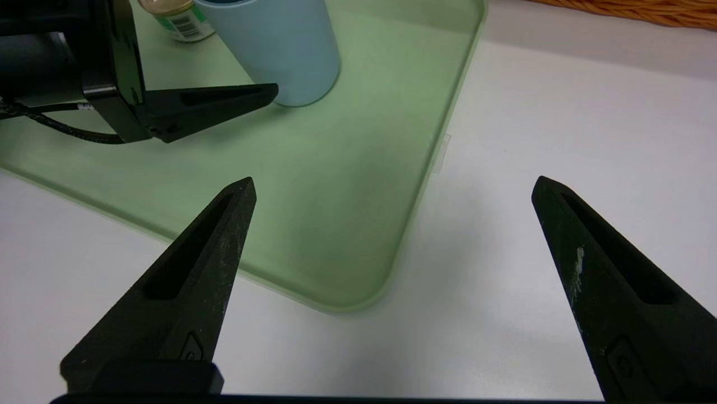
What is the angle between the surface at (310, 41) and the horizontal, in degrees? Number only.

85

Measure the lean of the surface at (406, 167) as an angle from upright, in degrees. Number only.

90

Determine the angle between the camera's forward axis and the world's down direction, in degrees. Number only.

21

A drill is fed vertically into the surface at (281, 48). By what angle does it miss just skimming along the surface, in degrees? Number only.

5

